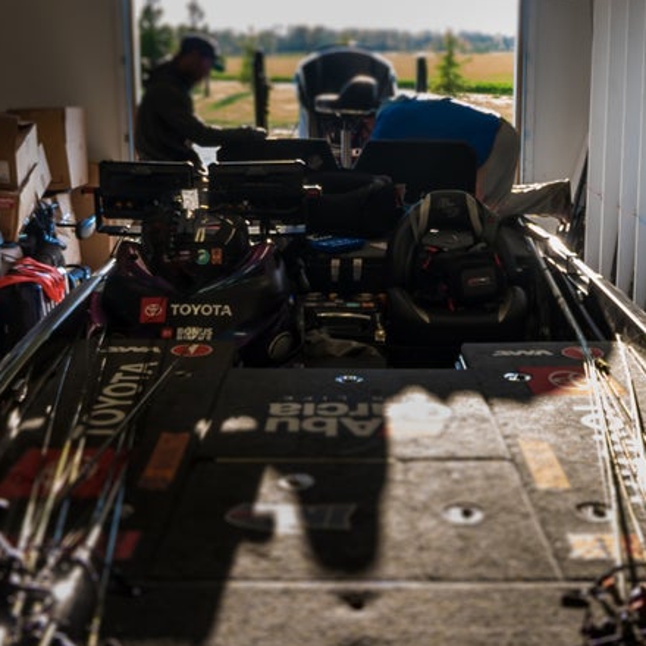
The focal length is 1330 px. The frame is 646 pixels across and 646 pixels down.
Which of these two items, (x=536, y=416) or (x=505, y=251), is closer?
(x=536, y=416)

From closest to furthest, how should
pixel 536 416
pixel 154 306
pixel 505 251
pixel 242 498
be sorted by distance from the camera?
pixel 242 498 → pixel 536 416 → pixel 154 306 → pixel 505 251

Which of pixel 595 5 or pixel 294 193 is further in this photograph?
pixel 595 5

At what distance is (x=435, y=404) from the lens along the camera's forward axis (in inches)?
78.5

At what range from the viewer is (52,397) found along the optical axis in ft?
6.36

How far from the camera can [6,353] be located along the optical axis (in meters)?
2.47

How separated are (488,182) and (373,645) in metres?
4.82

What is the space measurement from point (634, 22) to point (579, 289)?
471 cm

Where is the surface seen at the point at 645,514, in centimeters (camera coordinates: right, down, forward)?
(40, 24, 164)

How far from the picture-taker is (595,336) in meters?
2.93

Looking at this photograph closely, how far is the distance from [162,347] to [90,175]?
7.63 meters

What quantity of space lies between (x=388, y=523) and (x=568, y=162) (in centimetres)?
914

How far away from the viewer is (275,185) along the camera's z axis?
11.9ft

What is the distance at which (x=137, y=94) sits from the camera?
33.8ft

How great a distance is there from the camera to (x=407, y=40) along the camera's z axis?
10509 millimetres

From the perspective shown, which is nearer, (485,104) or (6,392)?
(6,392)

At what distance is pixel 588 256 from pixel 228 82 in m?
2.87

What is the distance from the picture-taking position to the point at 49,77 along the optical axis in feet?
33.3

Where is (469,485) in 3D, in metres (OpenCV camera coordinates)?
(0.18, 0.20, 1.63)

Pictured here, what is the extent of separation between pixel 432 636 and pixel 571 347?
4.29ft

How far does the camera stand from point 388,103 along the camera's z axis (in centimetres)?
638

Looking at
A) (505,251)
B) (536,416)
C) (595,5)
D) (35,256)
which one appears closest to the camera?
(536,416)

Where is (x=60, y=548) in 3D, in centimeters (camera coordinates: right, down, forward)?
(-27, 23, 137)
